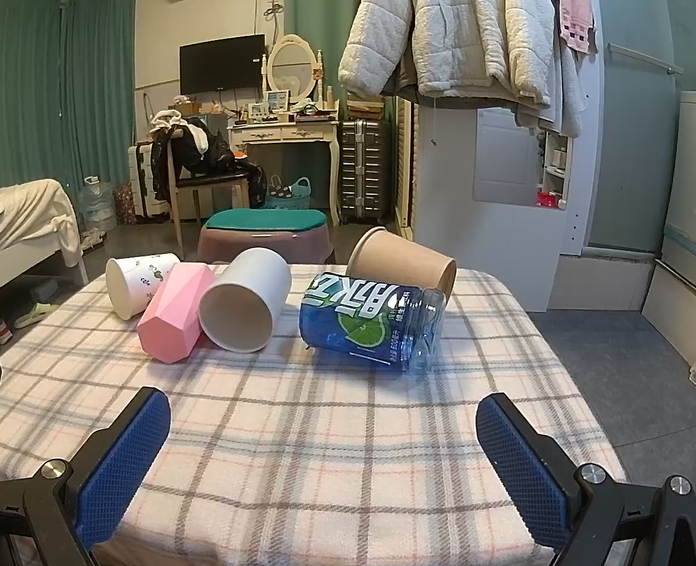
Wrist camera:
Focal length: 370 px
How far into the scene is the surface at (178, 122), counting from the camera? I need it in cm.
172.8 centimetres

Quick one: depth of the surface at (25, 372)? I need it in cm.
25.5 centimetres

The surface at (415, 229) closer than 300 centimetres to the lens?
Yes

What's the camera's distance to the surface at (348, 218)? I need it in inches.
97.2 inches

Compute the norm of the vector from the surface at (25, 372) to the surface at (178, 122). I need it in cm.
186.1 centimetres

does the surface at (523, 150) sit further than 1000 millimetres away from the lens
Yes

